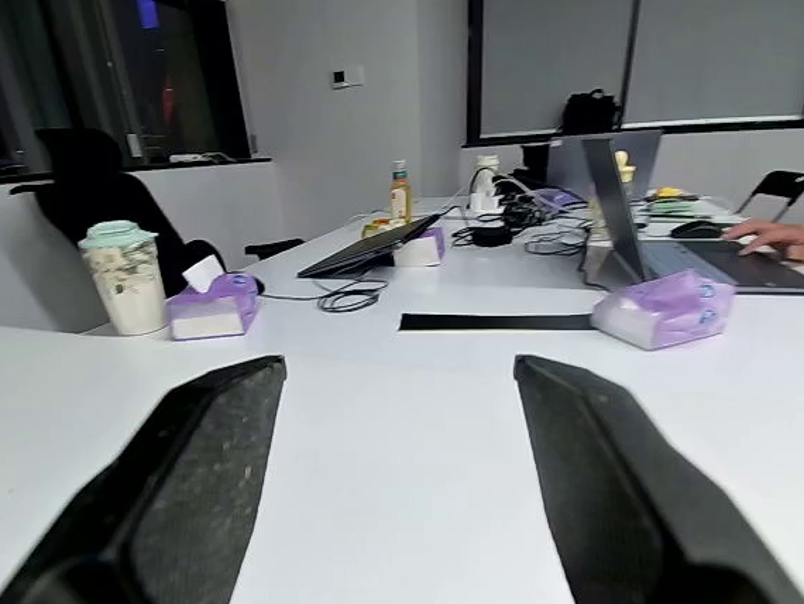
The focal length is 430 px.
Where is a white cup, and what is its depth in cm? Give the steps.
Position in the image: (117, 250)
Edges: (114, 222), (131, 335)
Apparent size = √((131 − 114)² + (335 − 222)²) = 114 px
Physical size ≈ 15.9 cm
Distance from the camera = focal length × physical size ÷ apparent size = 430 × 15.9 ÷ 114 = 60.0 cm
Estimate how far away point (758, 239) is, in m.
0.79
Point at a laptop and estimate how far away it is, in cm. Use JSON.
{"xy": [638, 260], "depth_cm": 66.8}
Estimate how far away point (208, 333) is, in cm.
59.7
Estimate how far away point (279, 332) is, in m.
0.61
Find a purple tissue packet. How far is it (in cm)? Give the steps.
Position in the image: (674, 309)
Edges: (656, 279), (673, 345)
Apparent size = √((673 − 656)² + (345 − 279)²) = 68 px
Physical size ≈ 8.0 cm
Distance from the camera = focal length × physical size ÷ apparent size = 430 × 8.0 ÷ 68 = 50.6 cm
